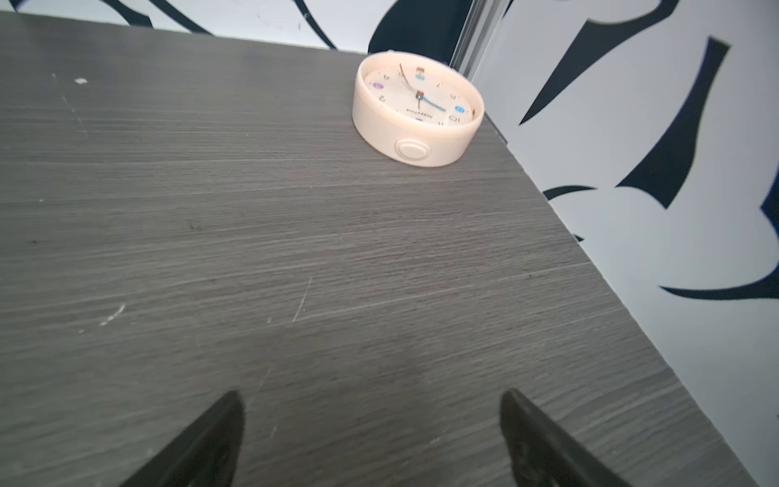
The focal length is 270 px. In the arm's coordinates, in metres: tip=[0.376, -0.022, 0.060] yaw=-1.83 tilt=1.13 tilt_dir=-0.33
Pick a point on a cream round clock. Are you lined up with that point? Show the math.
Cream round clock: at (417, 110)
Spot straight below the gripper: (367, 418)
Offset right in the picture ≈ 0.030 m
Offset up in the picture ≈ 0.217 m
Picture right, in the arm's axes = (cos(yaw), sin(yaw)) = (cos(-1.83), sin(-1.83)) = (-0.256, -0.967)
Picture up, in the arm's axes = (-sin(yaw), cos(yaw)) = (0.967, -0.256)
Move = offset right × picture right + offset up × picture up = 0.030 × (-0.256, -0.967) + 0.217 × (0.967, -0.256) = (0.202, -0.085) m
Goal = tip + move = (0.376, -0.022) + (0.202, -0.085) = (0.578, -0.107) m
Distance to move = √(0.202² + (-0.085)²) = 0.219 m
Lined up (within 0.02 m)? 0.219 ≥ 0.02, so no
